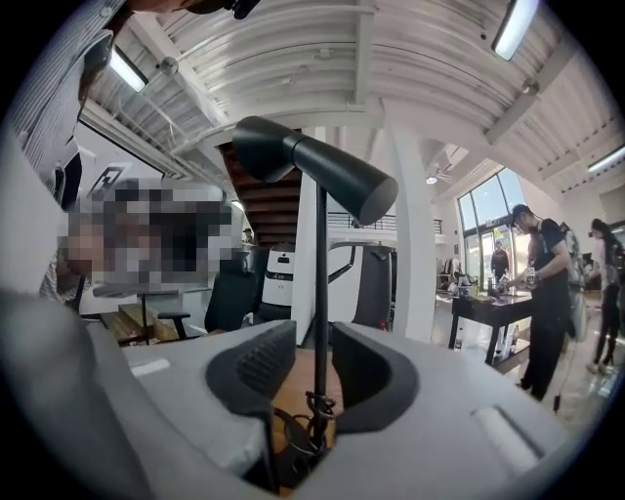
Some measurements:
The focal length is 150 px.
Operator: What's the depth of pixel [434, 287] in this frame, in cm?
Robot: 81.1 cm.
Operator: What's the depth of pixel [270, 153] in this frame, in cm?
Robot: 18.5 cm.
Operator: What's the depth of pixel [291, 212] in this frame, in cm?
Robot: 255.9 cm.
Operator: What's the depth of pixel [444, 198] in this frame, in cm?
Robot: 565.4 cm.
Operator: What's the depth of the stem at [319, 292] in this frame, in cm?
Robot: 13.2 cm.
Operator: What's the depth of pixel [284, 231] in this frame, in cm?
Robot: 279.2 cm.
